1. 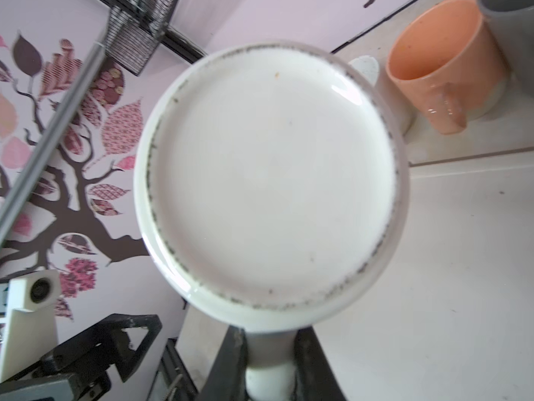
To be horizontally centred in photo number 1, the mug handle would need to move left.
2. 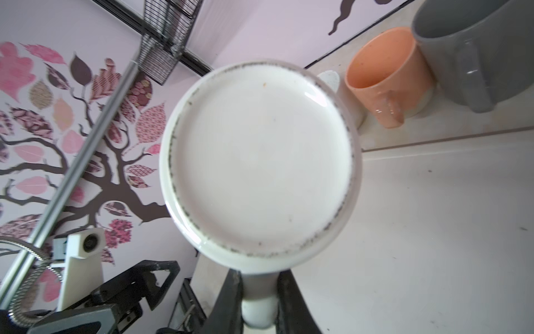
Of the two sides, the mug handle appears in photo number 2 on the right.
